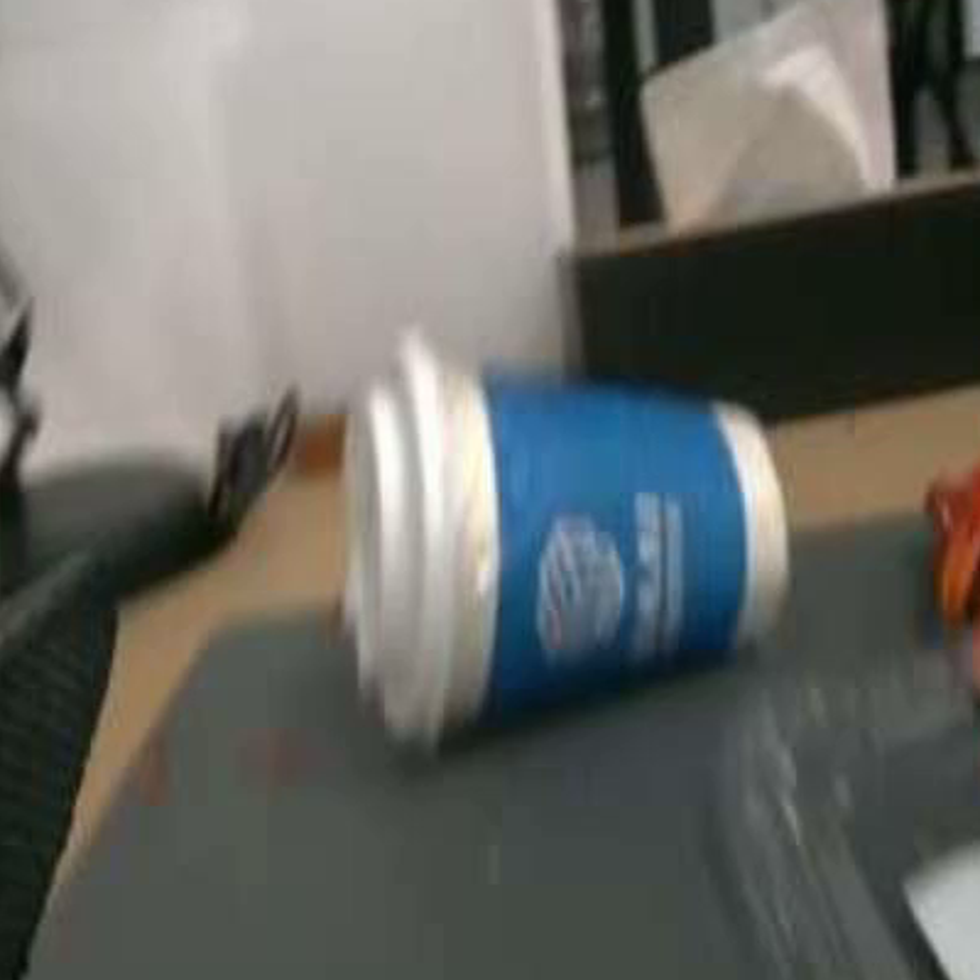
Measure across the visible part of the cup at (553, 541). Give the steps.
Actual span ≈ 12.9 cm
Opposite edges: (349, 541), (785, 541)
Apparent span = 785 - 349 = 436 px
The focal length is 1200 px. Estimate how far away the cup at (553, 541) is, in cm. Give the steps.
Depth = focal length · actual span / apparent span = 1200 · 12.9 / 436 = 35.5 cm
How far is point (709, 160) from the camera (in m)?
0.582
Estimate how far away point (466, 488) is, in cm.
31.8
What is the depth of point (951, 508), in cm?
38.8
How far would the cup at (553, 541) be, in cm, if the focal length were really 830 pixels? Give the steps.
Depth = focal length · actual span / apparent span = 830 · 12.9 / 436 = 24.6 cm
